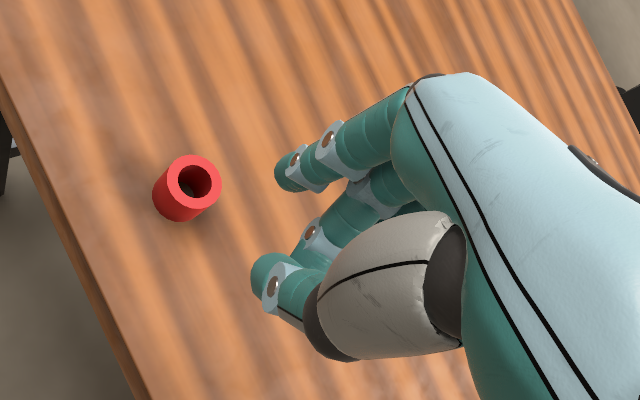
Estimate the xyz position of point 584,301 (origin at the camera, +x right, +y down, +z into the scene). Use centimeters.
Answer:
(3.6, 1.4, 7.3)

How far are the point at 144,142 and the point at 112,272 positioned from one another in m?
0.106

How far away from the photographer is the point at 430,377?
507 millimetres

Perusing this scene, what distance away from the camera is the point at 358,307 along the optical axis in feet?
0.362

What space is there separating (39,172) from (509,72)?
1.933 ft

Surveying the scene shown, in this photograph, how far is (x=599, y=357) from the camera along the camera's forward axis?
2.72 inches

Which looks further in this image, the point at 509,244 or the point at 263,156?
the point at 263,156

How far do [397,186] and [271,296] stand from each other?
5.4cm

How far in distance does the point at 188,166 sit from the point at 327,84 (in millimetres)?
203

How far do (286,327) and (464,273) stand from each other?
1.199 ft

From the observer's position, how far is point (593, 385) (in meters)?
0.068

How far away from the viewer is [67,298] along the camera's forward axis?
111.8cm

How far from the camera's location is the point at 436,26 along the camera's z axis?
0.665m

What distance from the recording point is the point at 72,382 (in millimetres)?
1080

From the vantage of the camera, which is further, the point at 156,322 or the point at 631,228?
the point at 156,322

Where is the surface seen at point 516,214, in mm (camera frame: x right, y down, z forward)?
(32, 2, 88)

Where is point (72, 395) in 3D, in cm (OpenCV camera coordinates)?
(-49.9, 39.4, 107.4)

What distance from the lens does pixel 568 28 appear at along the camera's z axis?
0.845m

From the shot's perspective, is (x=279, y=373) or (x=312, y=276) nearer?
(x=312, y=276)

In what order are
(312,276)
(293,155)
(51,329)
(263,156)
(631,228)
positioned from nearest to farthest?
1. (631,228)
2. (312,276)
3. (293,155)
4. (263,156)
5. (51,329)

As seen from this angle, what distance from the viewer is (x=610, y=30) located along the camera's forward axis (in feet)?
9.327

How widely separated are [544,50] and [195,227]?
2.010ft

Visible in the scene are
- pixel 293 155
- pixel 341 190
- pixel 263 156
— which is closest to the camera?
pixel 293 155
